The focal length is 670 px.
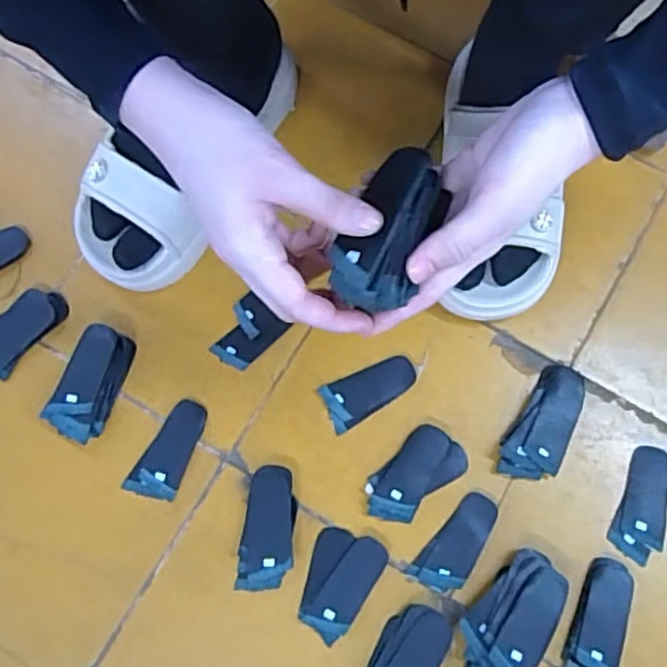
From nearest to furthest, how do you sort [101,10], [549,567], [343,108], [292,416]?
[101,10] < [549,567] < [292,416] < [343,108]

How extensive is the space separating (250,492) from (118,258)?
20.9 centimetres

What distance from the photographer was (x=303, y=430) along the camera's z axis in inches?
21.18

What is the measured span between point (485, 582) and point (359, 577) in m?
0.094

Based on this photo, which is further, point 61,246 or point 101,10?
point 61,246

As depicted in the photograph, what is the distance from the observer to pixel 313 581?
0.508 metres

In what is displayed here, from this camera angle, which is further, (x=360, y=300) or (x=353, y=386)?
(x=353, y=386)

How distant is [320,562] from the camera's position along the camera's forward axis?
510 millimetres

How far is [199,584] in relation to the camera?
514 millimetres

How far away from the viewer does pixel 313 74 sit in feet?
2.009

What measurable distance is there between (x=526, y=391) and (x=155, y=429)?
299mm

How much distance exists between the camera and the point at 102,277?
0.568 metres

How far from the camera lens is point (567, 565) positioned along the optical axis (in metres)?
0.502

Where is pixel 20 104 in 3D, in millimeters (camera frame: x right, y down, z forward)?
(-278, -205, 614)

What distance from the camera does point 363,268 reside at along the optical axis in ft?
1.114

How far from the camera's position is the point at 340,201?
325 millimetres

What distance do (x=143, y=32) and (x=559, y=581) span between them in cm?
45.0

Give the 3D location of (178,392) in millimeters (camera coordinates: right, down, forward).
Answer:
(-124, 47, 550)

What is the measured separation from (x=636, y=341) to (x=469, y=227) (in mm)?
300

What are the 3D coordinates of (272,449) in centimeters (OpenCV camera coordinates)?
(-4.7, 9.1, 53.6)

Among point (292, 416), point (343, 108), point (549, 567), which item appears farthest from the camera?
point (343, 108)

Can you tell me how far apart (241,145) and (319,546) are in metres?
0.317
